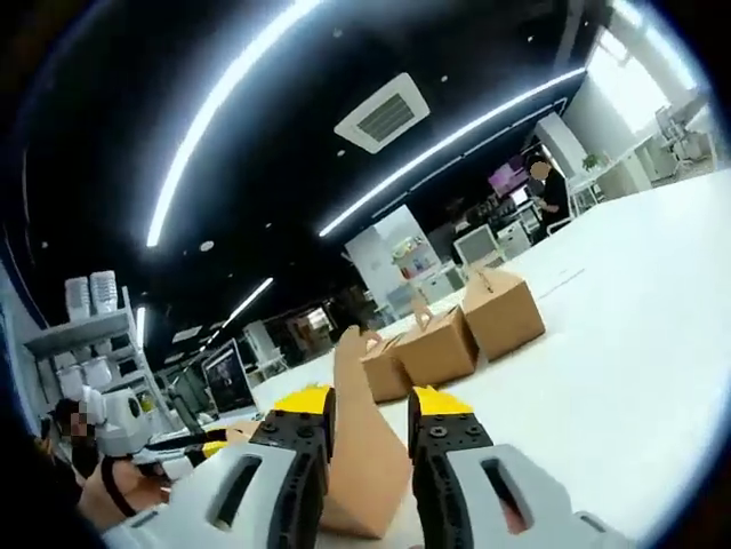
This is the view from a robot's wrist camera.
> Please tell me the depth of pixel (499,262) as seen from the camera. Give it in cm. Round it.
235cm
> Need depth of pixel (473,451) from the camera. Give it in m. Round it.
0.05m
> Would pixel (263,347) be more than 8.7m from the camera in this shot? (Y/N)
N
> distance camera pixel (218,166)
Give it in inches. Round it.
70in
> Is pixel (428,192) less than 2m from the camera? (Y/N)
N
